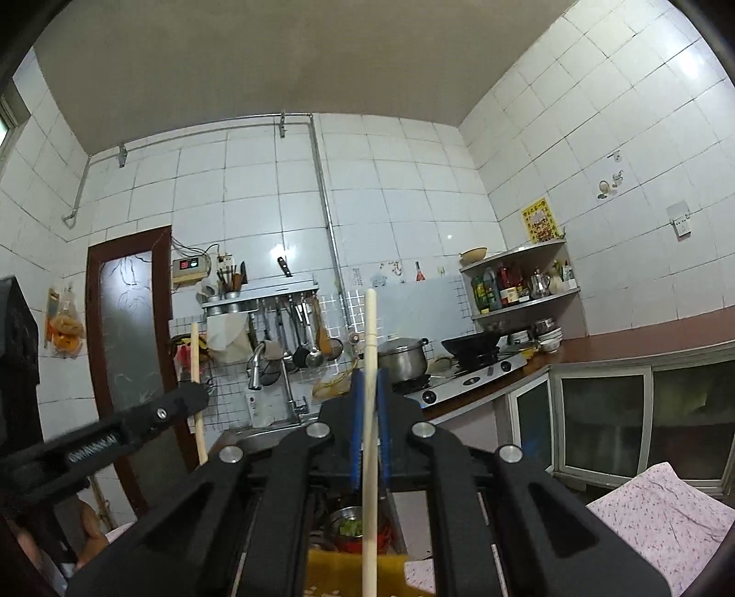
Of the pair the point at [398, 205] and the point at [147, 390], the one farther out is the point at [398, 205].
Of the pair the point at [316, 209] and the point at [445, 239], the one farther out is the point at [445, 239].
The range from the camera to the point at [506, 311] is 5.0 feet.
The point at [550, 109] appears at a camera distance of 4.1 feet.
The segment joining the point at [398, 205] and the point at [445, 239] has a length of 1.3 feet.
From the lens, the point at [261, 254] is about 4.6 feet away.
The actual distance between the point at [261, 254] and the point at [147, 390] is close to 3.2 feet.
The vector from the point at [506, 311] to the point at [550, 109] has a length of 4.6 feet.
